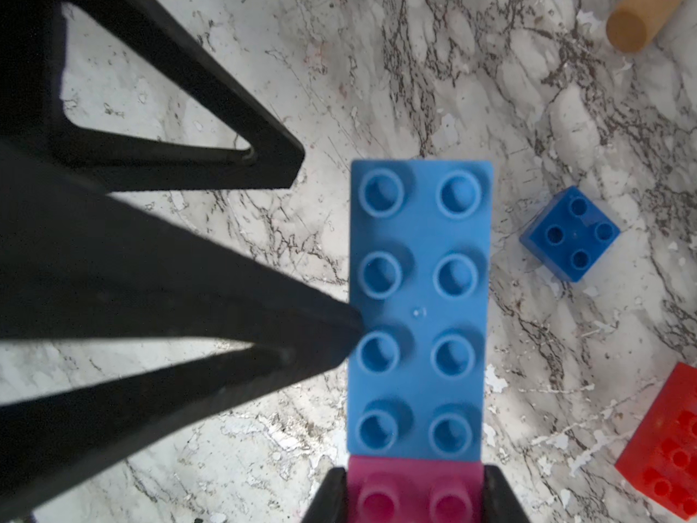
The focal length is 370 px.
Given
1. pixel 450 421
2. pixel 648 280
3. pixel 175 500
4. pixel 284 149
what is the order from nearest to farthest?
pixel 450 421
pixel 284 149
pixel 648 280
pixel 175 500

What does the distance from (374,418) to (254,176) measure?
75mm

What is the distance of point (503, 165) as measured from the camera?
18.5 centimetres

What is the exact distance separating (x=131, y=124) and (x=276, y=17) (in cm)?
9.6

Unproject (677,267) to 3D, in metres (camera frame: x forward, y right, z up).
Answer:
(0.168, 0.172, -0.002)

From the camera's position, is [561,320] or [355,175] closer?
[355,175]

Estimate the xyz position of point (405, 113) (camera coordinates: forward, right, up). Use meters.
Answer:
(0.195, 0.032, 0.072)

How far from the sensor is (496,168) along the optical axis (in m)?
0.186

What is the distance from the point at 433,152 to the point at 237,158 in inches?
4.44

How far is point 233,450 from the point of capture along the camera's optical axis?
0.702ft

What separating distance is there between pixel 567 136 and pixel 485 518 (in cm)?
17.6

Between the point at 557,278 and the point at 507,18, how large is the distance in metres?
0.129

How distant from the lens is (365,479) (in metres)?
0.080

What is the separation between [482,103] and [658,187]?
0.329 feet

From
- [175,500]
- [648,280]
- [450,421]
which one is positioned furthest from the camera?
[175,500]

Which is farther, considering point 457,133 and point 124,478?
point 124,478

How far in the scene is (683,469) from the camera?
0.479ft

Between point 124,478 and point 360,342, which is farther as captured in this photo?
point 124,478

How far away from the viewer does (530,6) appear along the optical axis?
0.183 m

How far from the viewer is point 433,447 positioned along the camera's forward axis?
7.5 centimetres

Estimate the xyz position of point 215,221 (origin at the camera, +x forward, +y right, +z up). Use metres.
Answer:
(0.215, -0.070, 0.020)

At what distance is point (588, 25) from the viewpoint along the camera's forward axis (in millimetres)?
177

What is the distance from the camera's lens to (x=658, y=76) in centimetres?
17.0
